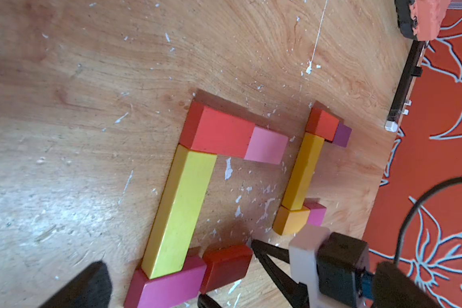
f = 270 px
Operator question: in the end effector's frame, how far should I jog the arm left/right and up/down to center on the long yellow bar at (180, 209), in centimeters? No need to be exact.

4 left; 5 down

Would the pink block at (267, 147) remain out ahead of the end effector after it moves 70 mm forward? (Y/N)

Y

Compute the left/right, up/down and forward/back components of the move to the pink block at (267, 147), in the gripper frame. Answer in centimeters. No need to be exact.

3 right; 5 down; 15 forward

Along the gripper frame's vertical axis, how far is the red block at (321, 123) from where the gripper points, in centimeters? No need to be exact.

6 down

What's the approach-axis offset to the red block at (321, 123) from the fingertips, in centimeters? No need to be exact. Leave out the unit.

22

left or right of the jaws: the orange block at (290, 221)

right

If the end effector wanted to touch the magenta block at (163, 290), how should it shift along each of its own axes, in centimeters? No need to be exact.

6 left; 11 down; 6 forward

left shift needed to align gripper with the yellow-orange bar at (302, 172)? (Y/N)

N

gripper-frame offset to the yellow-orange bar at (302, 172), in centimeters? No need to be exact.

7 right; 11 down; 20 forward

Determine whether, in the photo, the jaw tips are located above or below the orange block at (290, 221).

below

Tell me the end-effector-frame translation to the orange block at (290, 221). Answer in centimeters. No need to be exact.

6 right; 16 down; 18 forward

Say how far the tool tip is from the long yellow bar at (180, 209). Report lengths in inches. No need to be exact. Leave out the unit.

4

